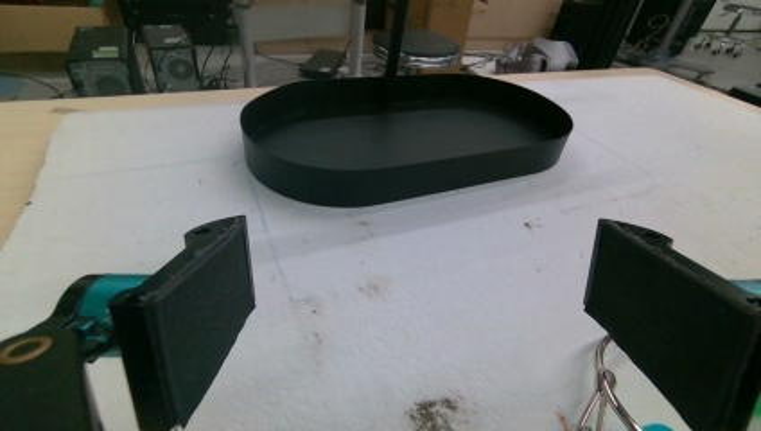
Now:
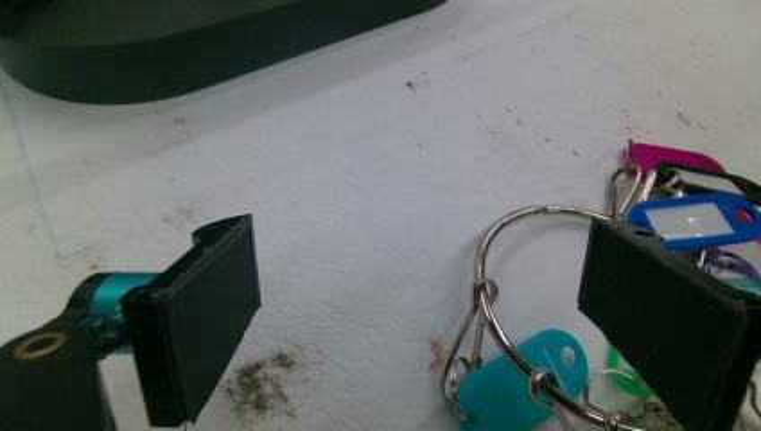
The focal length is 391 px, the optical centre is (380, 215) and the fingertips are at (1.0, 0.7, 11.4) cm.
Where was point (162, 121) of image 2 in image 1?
[352, 222]
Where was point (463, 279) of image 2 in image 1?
[580, 374]
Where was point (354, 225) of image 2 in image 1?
[494, 318]
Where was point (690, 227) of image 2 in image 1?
out of view
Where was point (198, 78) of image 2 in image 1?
[379, 197]
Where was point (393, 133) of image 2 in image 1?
[518, 258]
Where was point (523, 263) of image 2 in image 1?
[630, 370]
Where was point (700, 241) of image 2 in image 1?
out of view
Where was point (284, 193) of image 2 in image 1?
[441, 286]
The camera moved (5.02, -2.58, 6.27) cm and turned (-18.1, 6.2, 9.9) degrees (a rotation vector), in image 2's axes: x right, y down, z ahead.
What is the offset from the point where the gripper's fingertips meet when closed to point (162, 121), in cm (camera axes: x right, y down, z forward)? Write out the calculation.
Match in image 1: (352, 222)
Lens distortion: small
With the camera's turn undone = (352, 222) rotated by (18.1, -6.2, -9.9) degrees = (297, 104)
Disparity in x = 297 - 162 = 135 px
Pixels from centre = 297 - 380 = -83 px
Depth = (focal length × move right - pixels from centre × move ahead) / disparity = (391 × 5.02 - (-83) × 6.27) / 135 = (1962.82 - (-520.41)) / 135 = 2483.23 / 135 = 18.4 cm
Right of the camera ≈ -10.4 cm
Down from the camera ≈ -4.5 cm
From the fingertips = (right, down, depth) - fingertips = (-10.4, -4.5, 18.4) - (1.0, 0.7, 11.4) = (-11.4, -5.2, 7.0) cm
Would closing now pinch that exact spot? no
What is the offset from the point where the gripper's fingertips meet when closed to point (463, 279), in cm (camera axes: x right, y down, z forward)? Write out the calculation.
Match in image 1: (580, 374)
Lens distortion: small
With the camera's turn undone = (580, 374) rotated by (18.1, -6.2, -9.9) degrees = (531, 210)
Disparity in y = 210 - 279 = -69 px
Pixels from centre = 210 - 215 = -5 px
Depth = (focal length × move down - pixels from centre × move ahead) / disparity = (391 × (-2.58) - (-5) × 6.27) / (-69) = (-1008.78 - (-31.35)) / (-69) = -977.43 / (-69) = 14.2 cm
Right of the camera = (x - centre x) × depth / focal length = (463 - 380) × 14.2 / 391 = 3.0 cm
Down from the camera = (y - centre y) × depth / focal length = (279 - 215) × 14.2 / 391 = 2.3 cm
From the fingertips = (right, down, depth) - fingertips = (3.0, 2.3, 14.2) - (1.0, 0.7, 11.4) = (2.0, 1.6, 2.8) cm
Would closing now pinch that exact spot? no
